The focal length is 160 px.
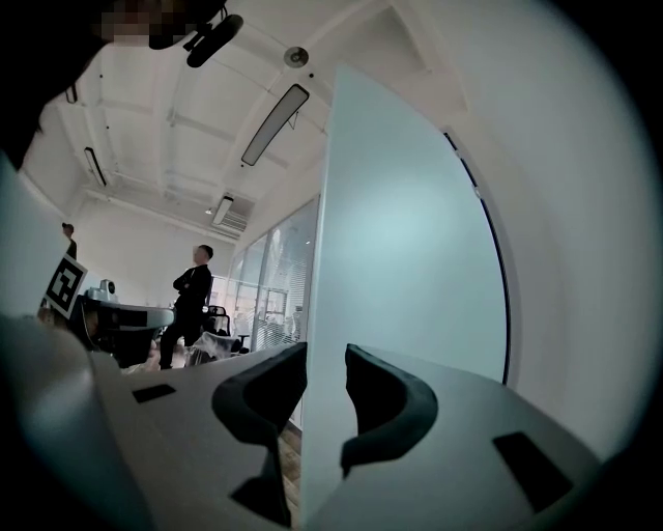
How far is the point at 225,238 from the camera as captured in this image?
12.592ft

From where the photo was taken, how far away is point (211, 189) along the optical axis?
9.751 ft

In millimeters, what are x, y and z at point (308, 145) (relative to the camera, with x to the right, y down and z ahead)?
(-360, -2018, 2228)

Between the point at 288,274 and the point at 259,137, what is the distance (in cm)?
156.1

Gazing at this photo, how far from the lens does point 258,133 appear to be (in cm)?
128.2

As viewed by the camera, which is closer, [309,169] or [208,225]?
[309,169]

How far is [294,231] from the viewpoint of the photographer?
71.50 inches

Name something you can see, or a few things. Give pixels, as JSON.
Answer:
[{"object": "door", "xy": [415, 259]}]

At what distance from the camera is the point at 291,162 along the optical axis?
255.5 centimetres

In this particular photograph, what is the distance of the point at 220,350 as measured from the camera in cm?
102.5

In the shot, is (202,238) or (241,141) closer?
(241,141)

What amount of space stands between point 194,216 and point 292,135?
3.37 meters

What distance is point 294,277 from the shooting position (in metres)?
1.58

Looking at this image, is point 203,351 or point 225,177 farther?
point 225,177

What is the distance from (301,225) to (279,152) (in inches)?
70.13

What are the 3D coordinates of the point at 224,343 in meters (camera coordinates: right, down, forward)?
(-0.855, 0.630, 1.052)

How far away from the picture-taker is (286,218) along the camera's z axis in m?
2.07

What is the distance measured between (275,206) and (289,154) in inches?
39.59
